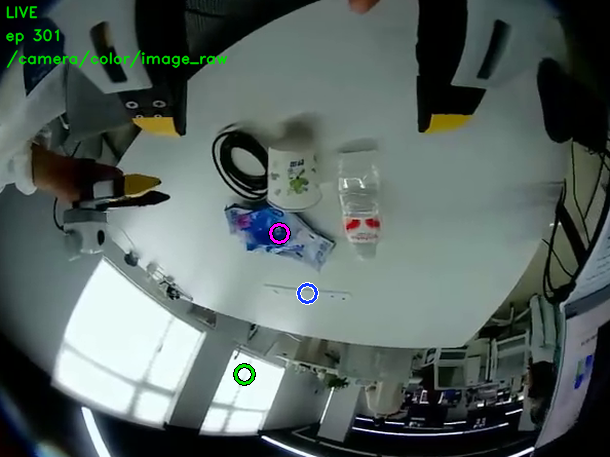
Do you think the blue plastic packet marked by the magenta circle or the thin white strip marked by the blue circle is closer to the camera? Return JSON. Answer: {"estimate": "blue plastic packet"}
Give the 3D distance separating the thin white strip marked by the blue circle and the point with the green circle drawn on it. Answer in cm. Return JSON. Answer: {"estimate_cm": 367.7}
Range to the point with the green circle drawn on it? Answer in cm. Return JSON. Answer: {"estimate_cm": 315.0}
